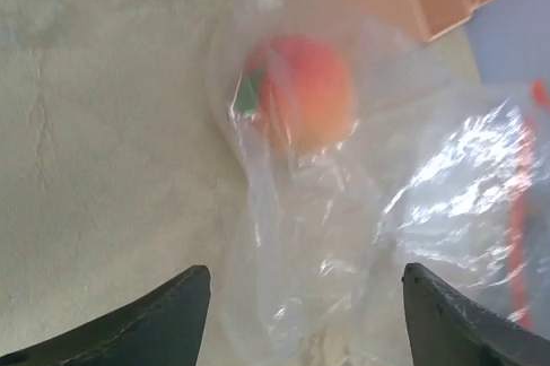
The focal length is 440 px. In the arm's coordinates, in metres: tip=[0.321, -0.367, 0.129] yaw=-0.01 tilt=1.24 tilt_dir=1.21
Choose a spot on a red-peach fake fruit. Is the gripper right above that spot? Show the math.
Red-peach fake fruit: at (295, 94)
Where the gripper would land: (160, 286)
Error right in the image ≈ 0.048 m
Error up in the image ≈ 0.108 m
Image right, in the arm's axes = (cos(yaw), sin(yaw)) = (cos(-0.01), sin(-0.01)) = (1.000, -0.010)
Image up, in the arm's axes = (-sin(yaw), cos(yaw)) = (0.010, 1.000)
Move = error right · image right + error up · image up = 0.048 · (1.000, -0.010) + 0.108 · (0.010, 1.000) = (0.049, 0.108) m
Goal = tip + move = (0.321, -0.367) + (0.049, 0.108) = (0.370, -0.259) m
Distance to move = √(0.049² + 0.108²) = 0.119 m
Lined up (within 0.02 m)? 0.119 ≥ 0.02, so no
